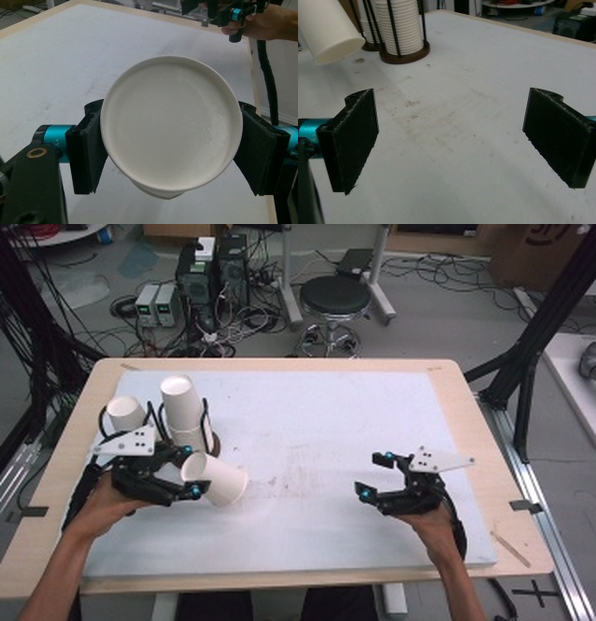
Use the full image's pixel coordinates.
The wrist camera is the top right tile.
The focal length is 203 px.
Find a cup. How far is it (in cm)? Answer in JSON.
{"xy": [325, 28], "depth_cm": 23.1}
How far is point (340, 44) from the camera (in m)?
0.236
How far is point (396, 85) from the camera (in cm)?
33.3
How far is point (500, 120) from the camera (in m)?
0.244
